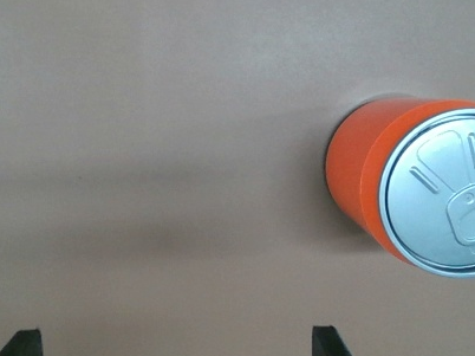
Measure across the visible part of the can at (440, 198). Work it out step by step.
True span ≈ 17.0 cm
Endpoints: (440, 99), (440, 273)
Apparent span = 273 − 99 = 174 px
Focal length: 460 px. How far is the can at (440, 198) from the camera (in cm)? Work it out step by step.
Distance from the camera = focal length × true span / apparent span = 460 × 17.0 / 174 = 44.9 cm
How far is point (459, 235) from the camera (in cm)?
43.7
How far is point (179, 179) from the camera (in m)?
0.65
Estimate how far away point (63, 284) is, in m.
0.69
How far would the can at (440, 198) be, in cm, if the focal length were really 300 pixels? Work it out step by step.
Distance from the camera = focal length × true span / apparent span = 300 × 17.0 / 174 = 29.3 cm
